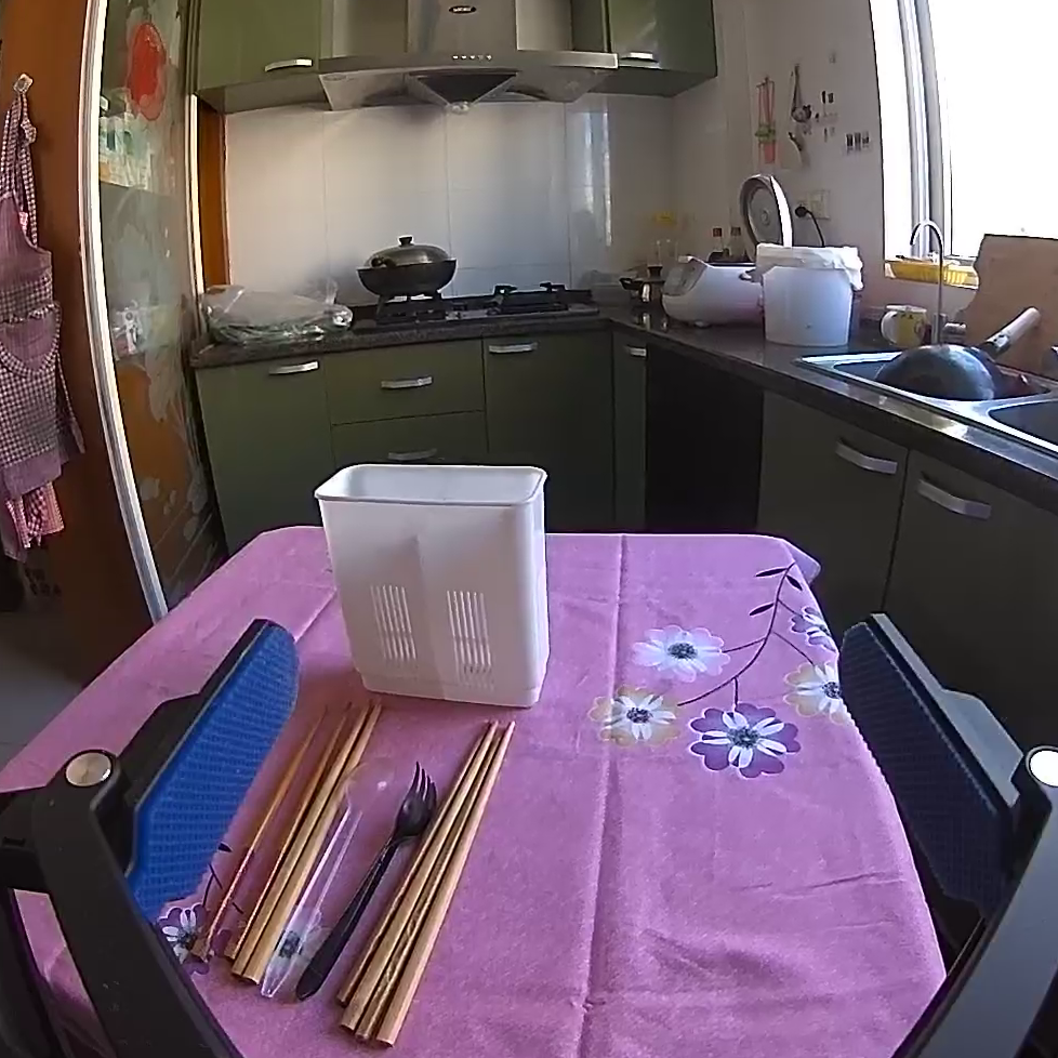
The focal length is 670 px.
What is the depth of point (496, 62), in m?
1.811
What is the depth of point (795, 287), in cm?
135.8
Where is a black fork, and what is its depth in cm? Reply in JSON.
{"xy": [378, 878], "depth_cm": 29.1}
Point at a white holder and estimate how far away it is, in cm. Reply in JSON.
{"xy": [437, 586], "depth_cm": 41.2}
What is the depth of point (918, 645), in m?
0.807
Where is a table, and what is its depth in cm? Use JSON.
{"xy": [675, 922], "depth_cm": 26.4}
